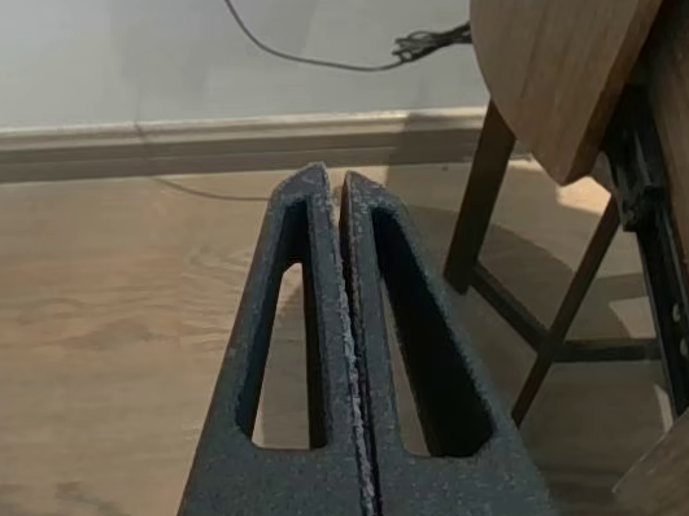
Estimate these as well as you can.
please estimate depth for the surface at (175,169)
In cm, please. 89.9 centimeters
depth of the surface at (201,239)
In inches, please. 34.0 inches
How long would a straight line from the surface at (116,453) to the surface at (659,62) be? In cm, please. 55.7 centimeters
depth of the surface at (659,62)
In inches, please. 13.8 inches
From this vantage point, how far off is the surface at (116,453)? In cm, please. 72.3 centimeters
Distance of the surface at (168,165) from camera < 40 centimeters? nope
